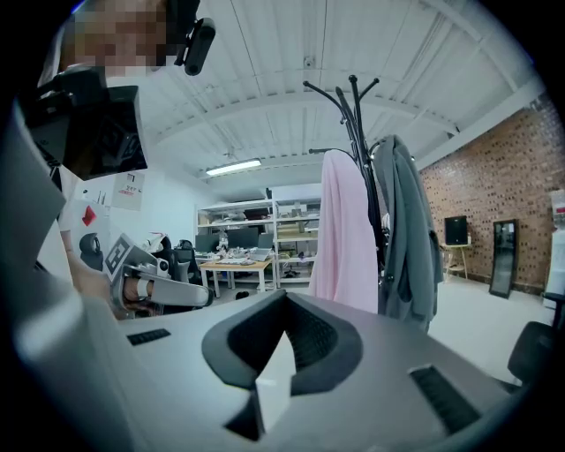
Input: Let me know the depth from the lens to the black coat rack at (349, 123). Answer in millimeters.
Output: 362 mm
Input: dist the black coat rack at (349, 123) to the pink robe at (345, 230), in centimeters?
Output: 38.0 cm
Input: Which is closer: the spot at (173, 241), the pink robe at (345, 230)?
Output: the pink robe at (345, 230)
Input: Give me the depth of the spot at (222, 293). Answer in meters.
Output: 2.268 m
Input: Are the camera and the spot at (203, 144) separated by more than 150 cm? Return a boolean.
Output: true
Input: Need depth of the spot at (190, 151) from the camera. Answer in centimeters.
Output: 217.5 cm
